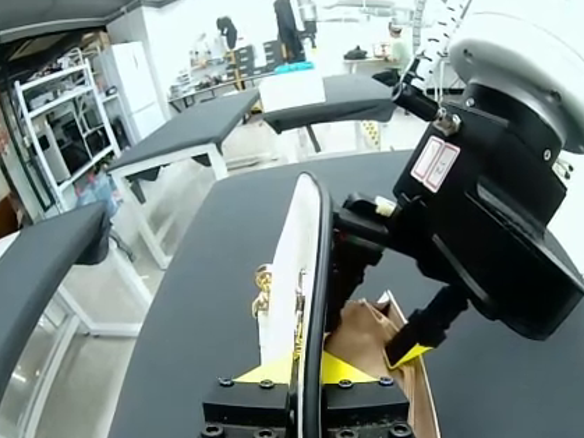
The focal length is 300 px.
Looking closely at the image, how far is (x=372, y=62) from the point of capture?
166.90 inches

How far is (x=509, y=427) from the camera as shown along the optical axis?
17.5 cm

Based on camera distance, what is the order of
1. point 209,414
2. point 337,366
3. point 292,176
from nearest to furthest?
point 209,414
point 337,366
point 292,176

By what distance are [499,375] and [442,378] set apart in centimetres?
7.0

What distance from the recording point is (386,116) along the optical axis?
1.394 m

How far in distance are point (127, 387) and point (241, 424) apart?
0.361 meters

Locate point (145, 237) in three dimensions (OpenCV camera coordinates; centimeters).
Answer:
(-88.1, 9.5, 162.2)

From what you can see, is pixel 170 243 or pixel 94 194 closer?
pixel 170 243

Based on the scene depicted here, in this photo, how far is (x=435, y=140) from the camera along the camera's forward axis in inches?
5.33

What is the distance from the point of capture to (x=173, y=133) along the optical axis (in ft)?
5.286

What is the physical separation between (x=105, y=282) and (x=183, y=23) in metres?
4.835

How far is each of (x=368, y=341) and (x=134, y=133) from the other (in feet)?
14.796

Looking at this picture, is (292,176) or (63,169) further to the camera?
(63,169)

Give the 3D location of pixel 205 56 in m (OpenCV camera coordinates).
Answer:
(-1.585, -2.999, 4.665)

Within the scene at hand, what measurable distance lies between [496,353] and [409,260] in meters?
0.192

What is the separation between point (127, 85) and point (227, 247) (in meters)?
4.432

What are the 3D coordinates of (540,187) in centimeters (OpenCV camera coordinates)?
(10.8, -1.7, 9.6)

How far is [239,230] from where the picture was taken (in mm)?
570

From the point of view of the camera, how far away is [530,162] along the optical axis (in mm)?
94

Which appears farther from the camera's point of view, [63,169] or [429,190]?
[63,169]

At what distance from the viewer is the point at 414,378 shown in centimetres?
19.2

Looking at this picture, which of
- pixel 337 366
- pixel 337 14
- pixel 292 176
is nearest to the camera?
pixel 337 366

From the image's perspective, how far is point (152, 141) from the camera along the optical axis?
1611 millimetres
